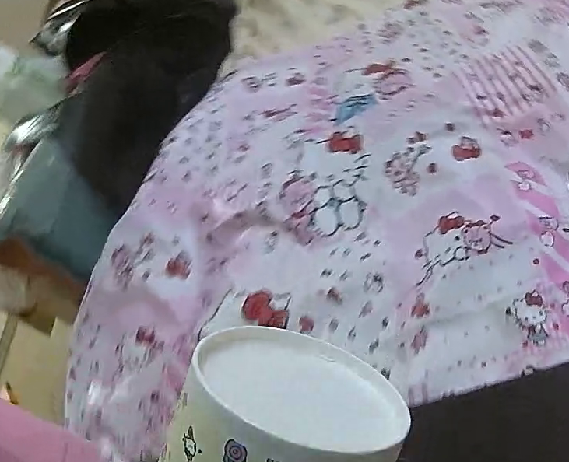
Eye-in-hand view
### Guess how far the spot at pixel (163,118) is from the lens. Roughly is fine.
888 mm from the camera.

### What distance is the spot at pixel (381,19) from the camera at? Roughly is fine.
Depth: 695 mm.

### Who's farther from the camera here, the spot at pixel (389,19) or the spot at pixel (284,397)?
It's the spot at pixel (389,19).

